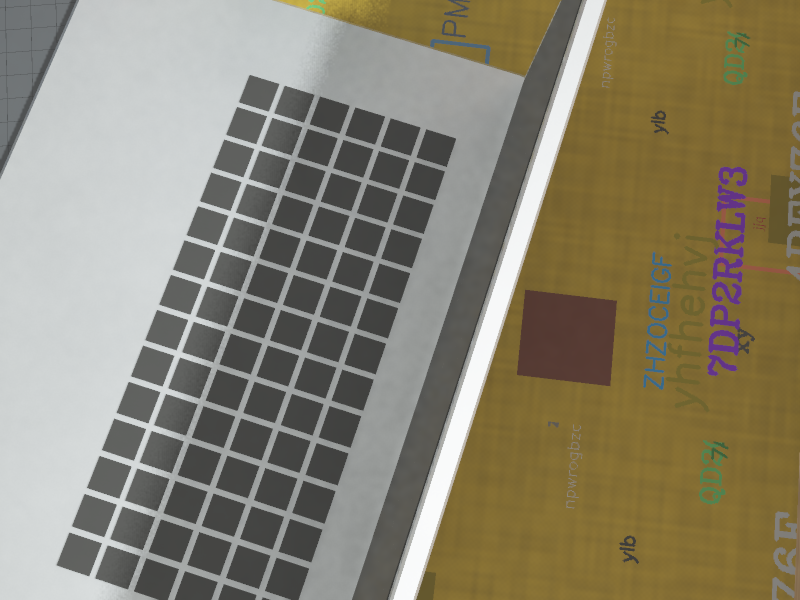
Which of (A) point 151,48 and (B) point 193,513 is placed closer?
(B) point 193,513

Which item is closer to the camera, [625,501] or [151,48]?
[625,501]

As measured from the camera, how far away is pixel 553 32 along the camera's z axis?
25.92 inches

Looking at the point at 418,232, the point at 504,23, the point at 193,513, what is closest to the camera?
the point at 193,513

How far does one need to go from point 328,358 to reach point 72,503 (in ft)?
0.453

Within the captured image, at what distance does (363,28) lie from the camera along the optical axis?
784mm

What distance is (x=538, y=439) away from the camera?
733mm

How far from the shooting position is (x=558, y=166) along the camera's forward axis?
77.7 cm

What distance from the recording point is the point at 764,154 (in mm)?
781

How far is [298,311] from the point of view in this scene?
73.7 centimetres

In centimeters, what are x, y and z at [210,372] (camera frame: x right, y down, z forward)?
(-9.1, 3.5, 72.6)

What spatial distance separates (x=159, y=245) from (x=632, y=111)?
254 mm

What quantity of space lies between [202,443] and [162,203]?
124 millimetres

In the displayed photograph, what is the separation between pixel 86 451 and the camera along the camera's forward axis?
71.3cm

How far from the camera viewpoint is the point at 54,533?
0.701 metres

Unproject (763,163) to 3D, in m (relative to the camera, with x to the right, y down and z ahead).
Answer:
(0.188, -0.071, 0.780)

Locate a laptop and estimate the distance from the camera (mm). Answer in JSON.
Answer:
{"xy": [256, 295], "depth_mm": 738}

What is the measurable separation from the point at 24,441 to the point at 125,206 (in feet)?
0.414
